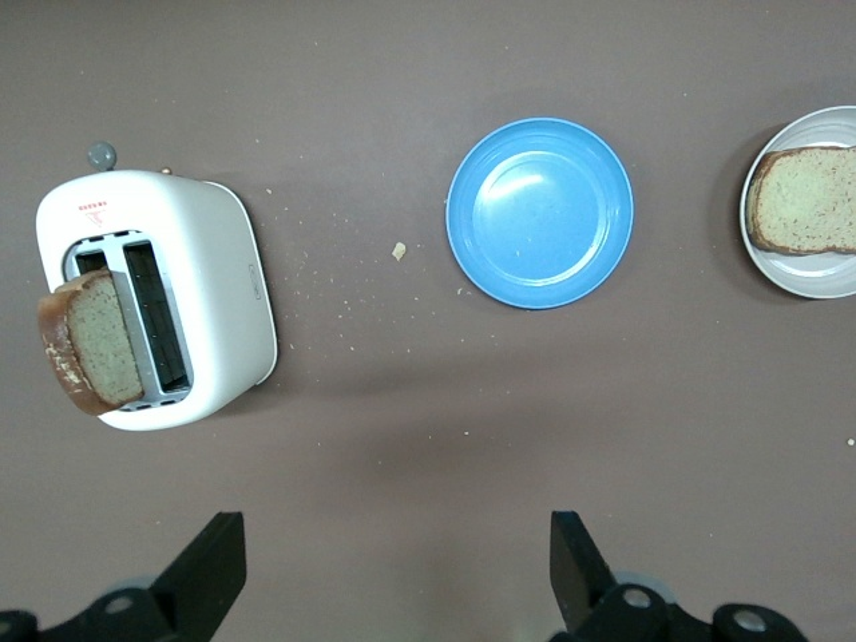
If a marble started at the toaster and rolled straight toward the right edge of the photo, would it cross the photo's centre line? yes
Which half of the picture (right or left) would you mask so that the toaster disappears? left
